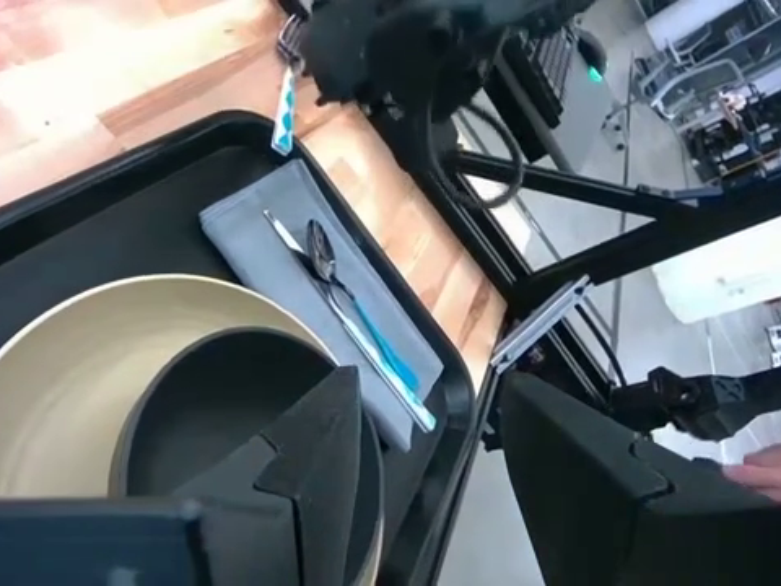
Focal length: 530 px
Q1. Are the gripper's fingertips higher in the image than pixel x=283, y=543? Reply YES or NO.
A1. YES

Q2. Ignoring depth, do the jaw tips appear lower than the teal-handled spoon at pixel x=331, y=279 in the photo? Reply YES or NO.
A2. YES

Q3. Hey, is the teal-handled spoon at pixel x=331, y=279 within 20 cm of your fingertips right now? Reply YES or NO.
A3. NO

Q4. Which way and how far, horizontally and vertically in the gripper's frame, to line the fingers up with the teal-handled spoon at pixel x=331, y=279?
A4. left by 5.6 cm, then down by 8.2 cm

